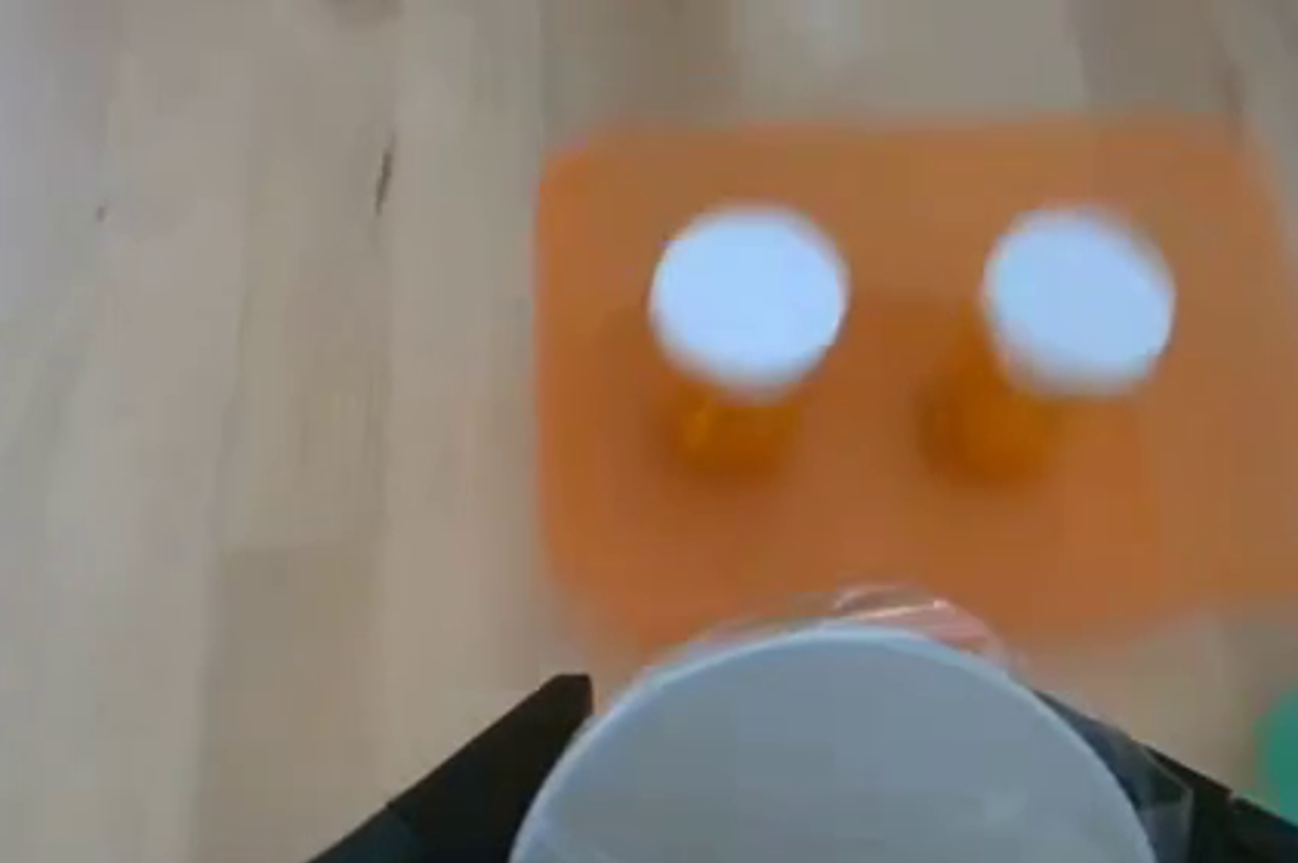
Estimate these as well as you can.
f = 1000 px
**If the left and right halves of the photo were swapped, would the part of the orange bin at (x=1185, y=513) end up in the left half?**
yes

**If an opening were sized for the orange bin at (x=1185, y=513) but the white cap at (x=744, y=303) needed to pass through, would it be too narrow or too wide?**
too wide

**Should a person facing the camera turn left to look at the orange bin at (x=1185, y=513)?**
yes

**In a largest-first ranking, would it be wrong to place the orange bin at (x=1185, y=513) behind the white cap at (x=744, y=303)?**
yes

